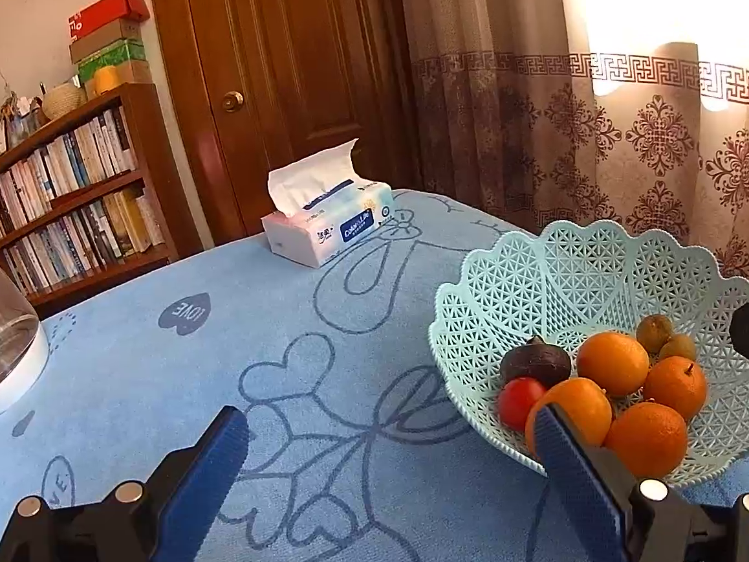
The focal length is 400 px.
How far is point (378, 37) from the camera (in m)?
1.114
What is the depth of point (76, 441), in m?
0.229
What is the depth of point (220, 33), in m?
0.992
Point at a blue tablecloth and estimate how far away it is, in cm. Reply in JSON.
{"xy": [279, 363], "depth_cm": 28.3}
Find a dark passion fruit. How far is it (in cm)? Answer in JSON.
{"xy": [536, 360], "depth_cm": 19.9}
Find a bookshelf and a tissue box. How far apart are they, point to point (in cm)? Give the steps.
Bookshelf: pixel (65, 190), depth ≈ 94.1 cm
Tissue box: pixel (329, 224), depth ≈ 39.8 cm
Offset across the image ≈ 103.7 cm
Depth offset = 94.1 - 39.8 = 54.3 cm
Total distance = √(offset across the image² + depth offset²) = √(103.7² + 54.3²) = 117.1 cm
